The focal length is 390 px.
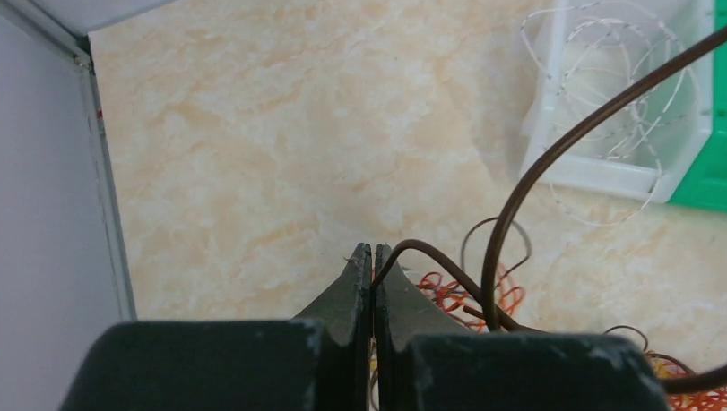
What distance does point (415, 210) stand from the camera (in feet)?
1.197

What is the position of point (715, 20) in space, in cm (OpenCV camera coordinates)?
(27.7, -14.6, 29.4)

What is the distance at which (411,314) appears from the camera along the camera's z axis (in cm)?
8.2

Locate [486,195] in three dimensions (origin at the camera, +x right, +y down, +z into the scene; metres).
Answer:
(0.115, -0.009, 0.360)

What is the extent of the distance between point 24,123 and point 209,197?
20.2 centimetres

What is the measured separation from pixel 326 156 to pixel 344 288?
30.2 cm

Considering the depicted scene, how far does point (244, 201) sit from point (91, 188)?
188 millimetres

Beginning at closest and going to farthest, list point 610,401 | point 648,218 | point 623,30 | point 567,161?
1. point 610,401
2. point 567,161
3. point 648,218
4. point 623,30

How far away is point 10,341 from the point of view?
12.10 inches

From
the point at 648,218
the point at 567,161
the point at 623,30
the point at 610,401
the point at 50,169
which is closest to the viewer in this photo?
the point at 610,401

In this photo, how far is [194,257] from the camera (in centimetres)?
38.0

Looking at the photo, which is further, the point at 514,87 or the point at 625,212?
the point at 514,87

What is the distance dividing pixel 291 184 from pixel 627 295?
0.320 meters

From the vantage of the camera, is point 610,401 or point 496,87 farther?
point 496,87

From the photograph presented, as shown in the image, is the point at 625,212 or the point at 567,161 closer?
the point at 567,161

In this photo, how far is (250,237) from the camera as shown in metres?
0.379

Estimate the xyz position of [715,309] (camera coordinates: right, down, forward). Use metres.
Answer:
(0.293, 0.086, 0.310)

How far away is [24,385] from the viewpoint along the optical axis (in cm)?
30.5

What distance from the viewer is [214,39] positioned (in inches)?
17.68

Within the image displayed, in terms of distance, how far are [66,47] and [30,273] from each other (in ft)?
0.988

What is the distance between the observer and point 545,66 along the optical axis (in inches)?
12.00

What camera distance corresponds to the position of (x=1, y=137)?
0.369 meters

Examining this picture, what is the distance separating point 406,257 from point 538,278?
117 millimetres
